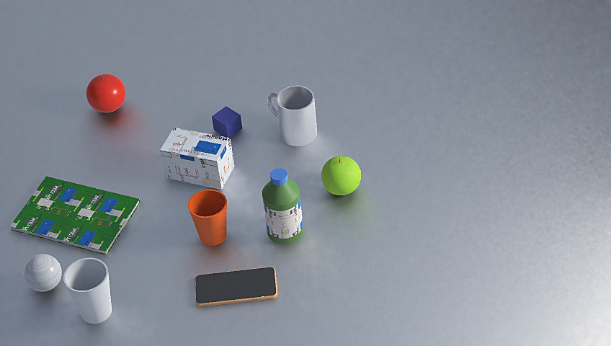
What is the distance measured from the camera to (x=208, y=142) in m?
2.424

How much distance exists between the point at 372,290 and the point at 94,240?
0.526 meters

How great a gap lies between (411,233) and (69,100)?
0.802m

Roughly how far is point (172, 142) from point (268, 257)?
306 mm

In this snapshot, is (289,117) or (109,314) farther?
(289,117)

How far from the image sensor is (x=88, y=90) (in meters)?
2.582

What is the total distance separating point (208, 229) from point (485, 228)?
1.644 ft

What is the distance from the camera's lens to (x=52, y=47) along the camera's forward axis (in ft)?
9.141

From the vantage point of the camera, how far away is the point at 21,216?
2.412m

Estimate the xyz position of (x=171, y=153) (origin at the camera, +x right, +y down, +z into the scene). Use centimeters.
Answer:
(-25.2, -3.6, 241.5)

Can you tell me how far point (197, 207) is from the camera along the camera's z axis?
91.68 inches

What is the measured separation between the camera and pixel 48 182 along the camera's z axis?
8.110ft

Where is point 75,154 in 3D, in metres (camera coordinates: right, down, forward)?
(-0.456, -0.036, 2.538)

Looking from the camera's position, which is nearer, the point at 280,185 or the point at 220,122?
the point at 280,185

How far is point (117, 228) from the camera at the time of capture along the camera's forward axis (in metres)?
2.372

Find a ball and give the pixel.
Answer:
[42,272]

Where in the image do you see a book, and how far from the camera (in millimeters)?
(76,215), 2405 millimeters

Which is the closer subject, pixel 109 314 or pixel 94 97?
pixel 109 314

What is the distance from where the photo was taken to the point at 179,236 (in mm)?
2362
